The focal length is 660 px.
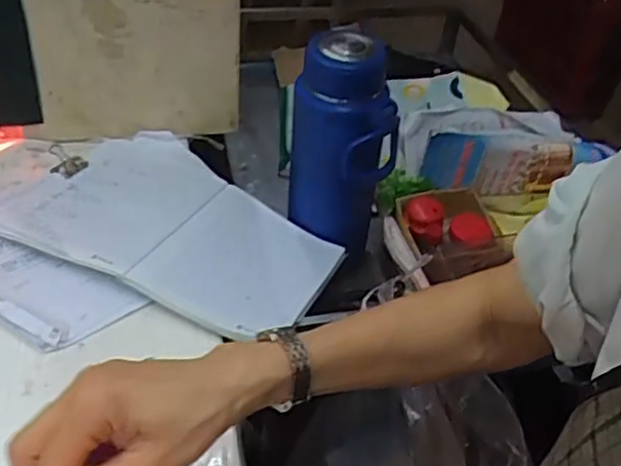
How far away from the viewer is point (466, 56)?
1279 mm

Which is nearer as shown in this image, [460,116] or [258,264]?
[258,264]

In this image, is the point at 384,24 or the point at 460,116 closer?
the point at 460,116

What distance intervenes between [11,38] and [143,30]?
0.454 feet

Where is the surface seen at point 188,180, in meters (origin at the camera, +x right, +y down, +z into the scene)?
(-0.139, -0.060, 0.751)

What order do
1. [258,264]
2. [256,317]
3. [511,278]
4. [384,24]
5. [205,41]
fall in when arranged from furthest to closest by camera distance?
[384,24] → [205,41] → [258,264] → [256,317] → [511,278]

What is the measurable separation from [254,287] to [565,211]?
0.339m

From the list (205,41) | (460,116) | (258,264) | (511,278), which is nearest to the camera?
(511,278)

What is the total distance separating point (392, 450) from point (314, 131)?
40.7 centimetres

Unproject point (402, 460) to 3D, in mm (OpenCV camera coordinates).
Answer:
(114, 281, 815)

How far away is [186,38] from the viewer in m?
0.722

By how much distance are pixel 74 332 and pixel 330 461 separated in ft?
1.252

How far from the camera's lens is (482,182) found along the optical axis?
80.8 cm

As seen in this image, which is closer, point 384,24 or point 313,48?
point 313,48

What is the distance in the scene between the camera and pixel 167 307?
59.7cm

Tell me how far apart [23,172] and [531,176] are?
592 mm

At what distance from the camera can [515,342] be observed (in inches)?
18.56

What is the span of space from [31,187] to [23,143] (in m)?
0.094

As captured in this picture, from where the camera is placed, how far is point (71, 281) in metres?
0.597

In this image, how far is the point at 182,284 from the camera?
0.616 m

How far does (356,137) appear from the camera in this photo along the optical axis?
2.153 feet

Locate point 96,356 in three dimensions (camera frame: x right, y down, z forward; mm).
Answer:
(-181, 105, 557)

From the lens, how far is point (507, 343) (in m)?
0.470
